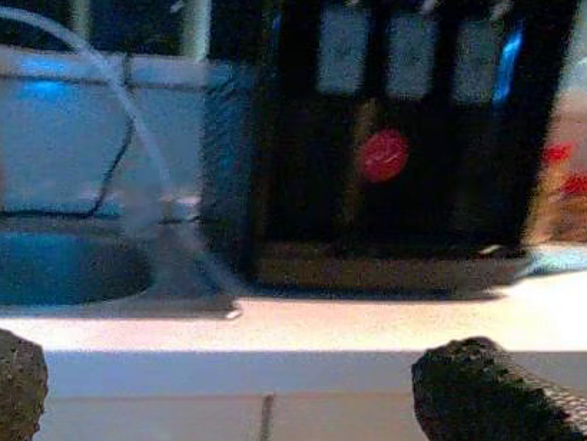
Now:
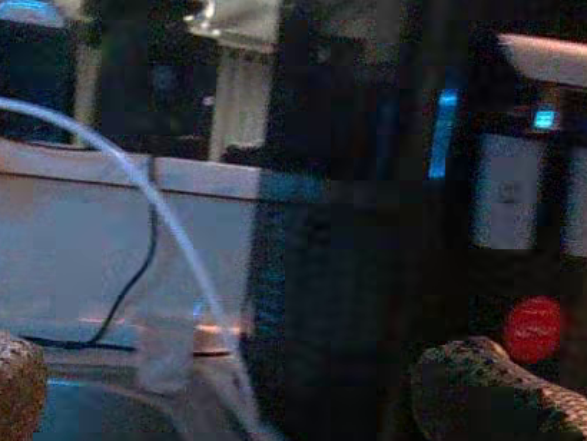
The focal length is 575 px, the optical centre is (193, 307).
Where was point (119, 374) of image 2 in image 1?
[109, 232]
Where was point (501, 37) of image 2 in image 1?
out of view
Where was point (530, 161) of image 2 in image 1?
[355, 25]
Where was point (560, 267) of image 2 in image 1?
[388, 103]
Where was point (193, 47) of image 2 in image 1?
out of view
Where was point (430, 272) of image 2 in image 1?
[287, 108]
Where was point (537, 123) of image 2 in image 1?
out of view
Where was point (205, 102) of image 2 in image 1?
[173, 9]
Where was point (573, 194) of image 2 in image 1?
[391, 48]
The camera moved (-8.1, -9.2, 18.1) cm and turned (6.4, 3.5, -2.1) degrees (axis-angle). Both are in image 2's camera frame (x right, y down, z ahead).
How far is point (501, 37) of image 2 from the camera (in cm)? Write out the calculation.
In image 1: out of view, so can't triangulate
Depth ≈ 30.4 cm
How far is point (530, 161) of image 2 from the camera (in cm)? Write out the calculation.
In image 1: (355, 25)
Lens distortion: small
Corrected for the turn = (355, 25) rotated by (-6.4, -3.5, 2.1) degrees = (320, 109)
Shift in x = 320 − 530 = -210 px
Pixels from centre = 320 − 193 = 127 px
Depth = (focal length × move right − pixels from centre × move ahead) / shift = (575 × (-8.1) − 127 × 18.1) / (-210) = (-4657.5 − 2298.7) / (-210) = -6956.2 / (-210) = 33.1 cm
